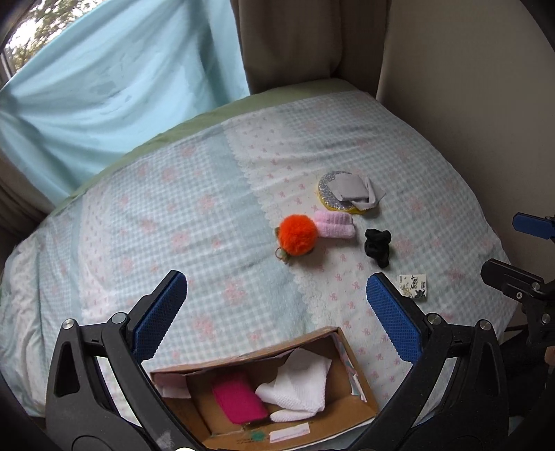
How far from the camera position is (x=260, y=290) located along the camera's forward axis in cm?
41.5

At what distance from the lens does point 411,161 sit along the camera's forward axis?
1.693ft

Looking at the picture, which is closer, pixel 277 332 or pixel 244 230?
pixel 277 332

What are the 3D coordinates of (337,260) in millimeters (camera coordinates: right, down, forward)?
(125, 94, 426)

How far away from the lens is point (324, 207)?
0.482m

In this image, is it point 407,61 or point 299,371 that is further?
point 407,61

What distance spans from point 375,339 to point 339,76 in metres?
0.931

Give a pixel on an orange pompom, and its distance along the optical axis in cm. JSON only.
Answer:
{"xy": [298, 235], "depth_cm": 38.9}

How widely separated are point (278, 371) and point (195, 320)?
0.655ft

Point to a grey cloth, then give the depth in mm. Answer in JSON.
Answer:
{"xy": [354, 192], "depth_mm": 465}

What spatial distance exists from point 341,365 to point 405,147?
1.957 ft

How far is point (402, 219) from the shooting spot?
447 mm

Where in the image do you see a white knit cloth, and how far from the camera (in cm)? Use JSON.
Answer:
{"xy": [298, 389], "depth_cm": 26.3}

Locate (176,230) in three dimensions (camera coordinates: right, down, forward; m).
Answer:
(-0.250, 0.039, 0.488)

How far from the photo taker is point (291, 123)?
2.031 feet

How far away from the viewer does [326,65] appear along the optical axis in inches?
26.49

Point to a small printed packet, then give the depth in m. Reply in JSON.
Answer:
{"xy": [413, 285], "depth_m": 0.359}

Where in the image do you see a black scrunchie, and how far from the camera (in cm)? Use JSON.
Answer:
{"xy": [378, 245], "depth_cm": 39.5}

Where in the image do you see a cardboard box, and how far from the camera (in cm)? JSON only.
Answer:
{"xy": [361, 389], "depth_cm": 21.6}

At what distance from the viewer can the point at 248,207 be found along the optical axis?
49.7 cm

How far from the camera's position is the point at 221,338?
1.215 ft

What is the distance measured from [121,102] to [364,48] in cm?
102.6

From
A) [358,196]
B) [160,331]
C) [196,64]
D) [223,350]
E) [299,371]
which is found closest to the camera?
[160,331]
